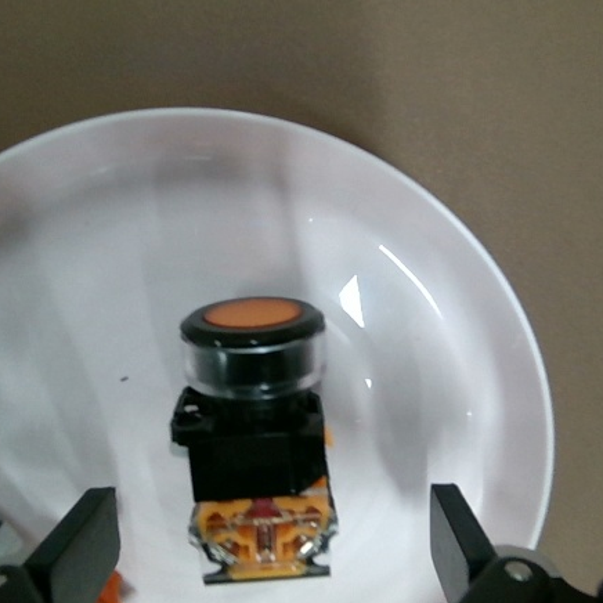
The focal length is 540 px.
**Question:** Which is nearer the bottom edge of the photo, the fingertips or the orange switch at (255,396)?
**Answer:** the fingertips

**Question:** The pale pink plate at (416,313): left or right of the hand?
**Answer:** right

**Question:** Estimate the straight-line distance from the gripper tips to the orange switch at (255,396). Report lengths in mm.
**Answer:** 56 millimeters

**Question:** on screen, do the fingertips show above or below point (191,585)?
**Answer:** above

